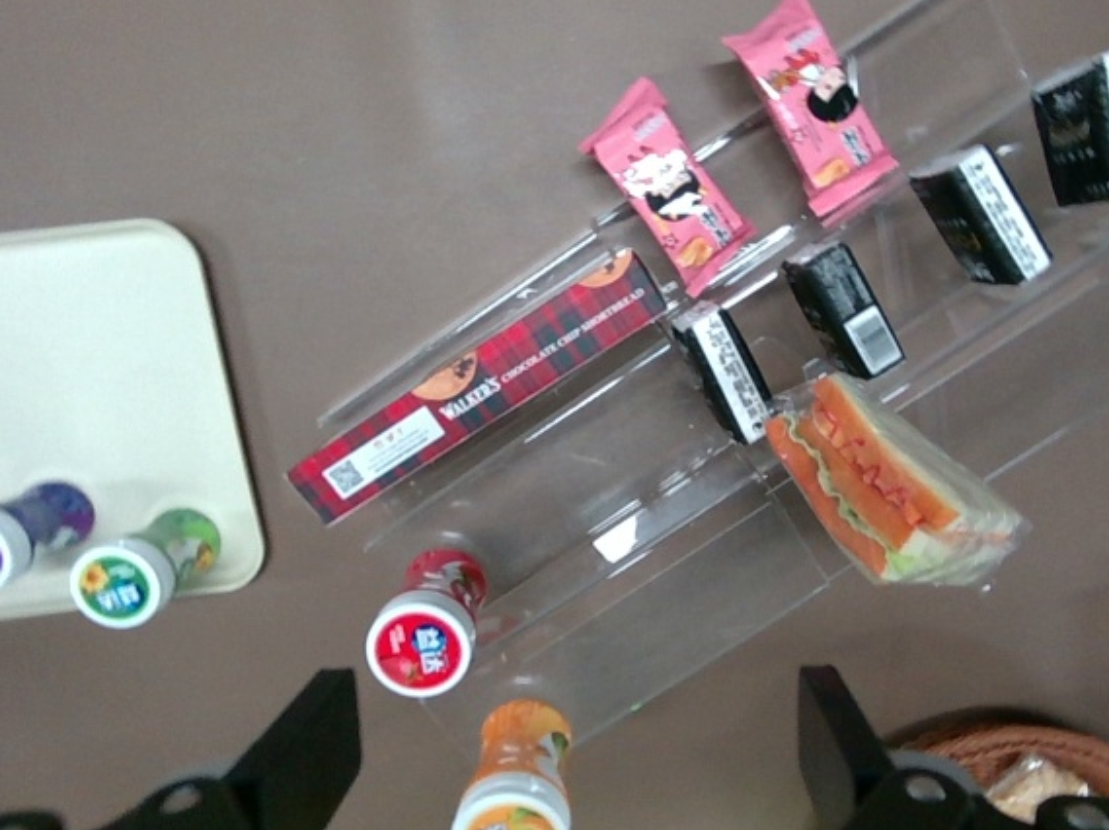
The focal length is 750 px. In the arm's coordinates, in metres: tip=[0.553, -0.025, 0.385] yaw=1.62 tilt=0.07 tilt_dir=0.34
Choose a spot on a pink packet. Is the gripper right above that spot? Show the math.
Pink packet: at (638, 143)
Going straight down, the gripper lands at: (610, 389)
Error right in the image ≈ 0.022 m
Error up in the image ≈ 0.156 m
Image right, in the arm's axes = (cos(yaw), sin(yaw)) = (cos(1.62), sin(1.62)) = (-0.049, 0.999)
Image up, in the arm's axes = (-sin(yaw), cos(yaw)) = (-0.999, -0.049)
Move = error right × image right + error up × image up = 0.022 × (-0.049, 0.999) + 0.156 × (-0.999, -0.049) = (-0.157, 0.014) m
Goal = tip + move = (0.553, -0.025) + (-0.157, 0.014) = (0.396, -0.011) m
Length of the move = √((-0.157)² + 0.014²) = 0.158 m
Lined up (within 0.02 m)? 0.158 ≥ 0.02, so no
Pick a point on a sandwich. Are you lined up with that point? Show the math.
Sandwich: at (917, 521)
Going straight down, the gripper lands at: (610, 389)
Error right in the image ≈ 0.126 m
Error up in the image ≈ -0.021 m
Image right, in the arm's axes = (cos(yaw), sin(yaw)) = (cos(1.62), sin(1.62)) = (-0.049, 0.999)
Image up, in the arm's axes = (-sin(yaw), cos(yaw)) = (-0.999, -0.049)
Move = error right × image right + error up × image up = 0.126 × (-0.049, 0.999) + (-0.021) × (-0.999, -0.049) = (0.015, 0.127) m
Goal = tip + move = (0.553, -0.025) + (0.015, 0.127) = (0.568, 0.102) m
Length of the move = √(0.015² + 0.127²) = 0.128 m
Lined up (within 0.02 m)? 0.128 ≥ 0.02, so no
